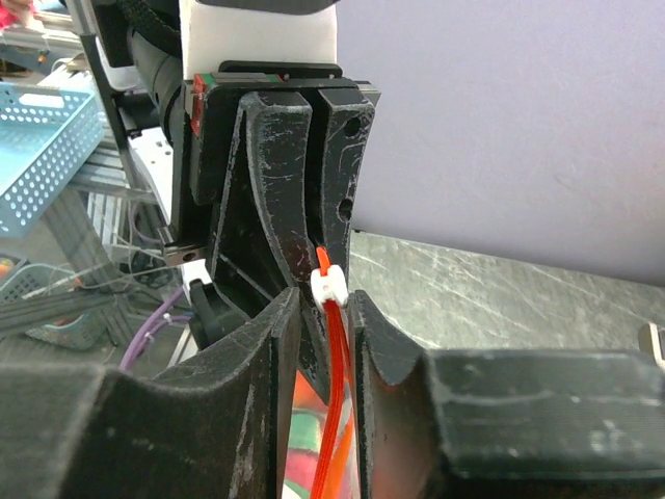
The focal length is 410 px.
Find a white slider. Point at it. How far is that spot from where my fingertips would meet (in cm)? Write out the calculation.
Where the fingertips would meet: at (331, 292), depth: about 14.9 cm
White slider: at (328, 282), depth: about 14.8 cm
Forward = object depth - fingertip depth = 14.8 - 14.9 = -0.1 cm
Right of the fingertips: about -0.1 cm
Down from the fingertips: about -0.4 cm
Straight-line distance = sqrt(forward^2 + right^2 + down^2) = sqrt((-0.1)^2 + (-0.1)^2 + (-0.4)^2) = 0.4 cm
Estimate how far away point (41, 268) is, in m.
1.27
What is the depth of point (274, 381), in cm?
8.4
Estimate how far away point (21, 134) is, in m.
0.74
